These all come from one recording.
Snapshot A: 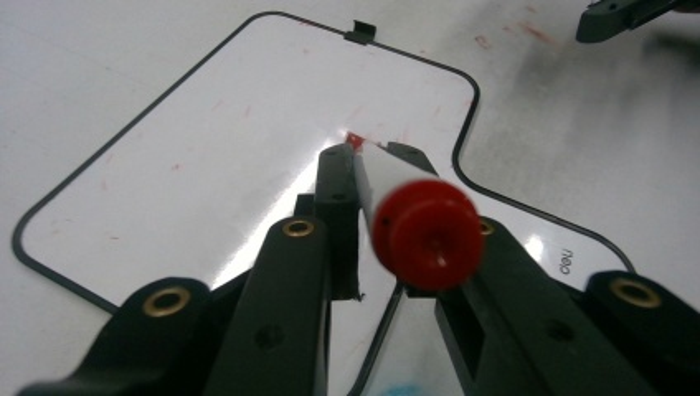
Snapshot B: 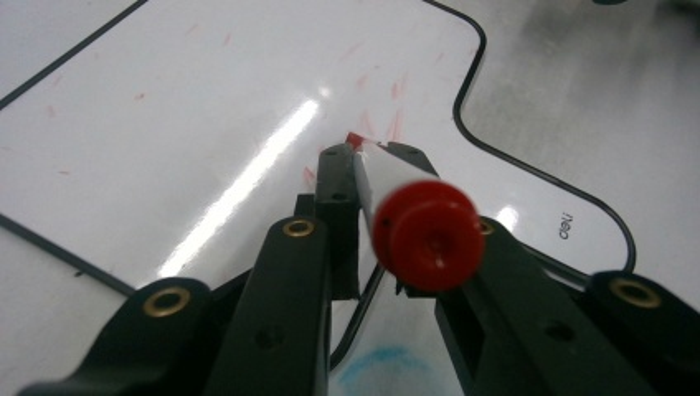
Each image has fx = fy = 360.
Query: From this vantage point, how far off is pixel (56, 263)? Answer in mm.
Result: 117 mm.
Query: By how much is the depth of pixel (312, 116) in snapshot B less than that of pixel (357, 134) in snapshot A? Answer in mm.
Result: 33 mm.
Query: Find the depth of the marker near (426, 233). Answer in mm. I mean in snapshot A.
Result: 57 mm.
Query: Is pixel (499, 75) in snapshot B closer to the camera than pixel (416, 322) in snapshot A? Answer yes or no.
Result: No.
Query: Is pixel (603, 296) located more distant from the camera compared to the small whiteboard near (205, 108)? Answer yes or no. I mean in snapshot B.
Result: No.
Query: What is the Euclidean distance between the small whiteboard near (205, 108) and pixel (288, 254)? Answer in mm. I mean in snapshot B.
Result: 107 mm.
